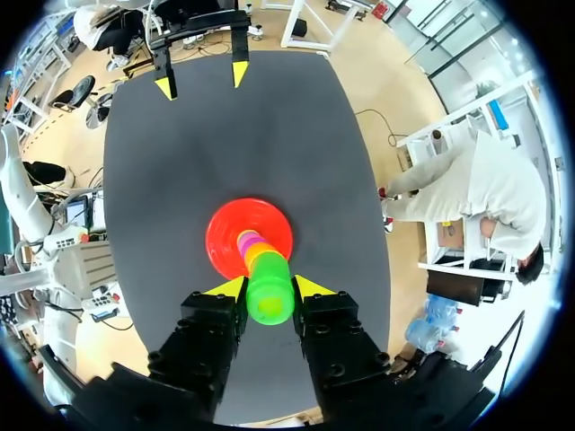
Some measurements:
distance from point (384, 308) to point (312, 74) (centimetres):
70.2
distance from point (322, 130) to point (426, 289) (centimetres):
189.9
distance from point (295, 180) to point (154, 83) (centimetres):
47.0
